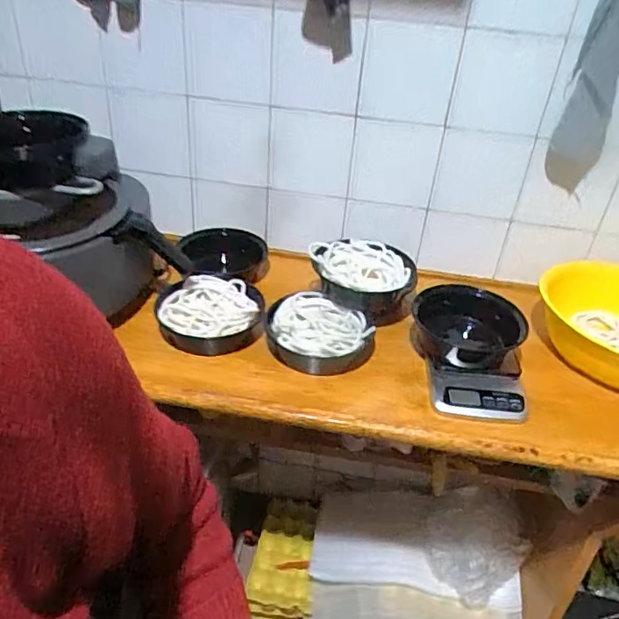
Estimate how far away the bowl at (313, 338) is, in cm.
83.1
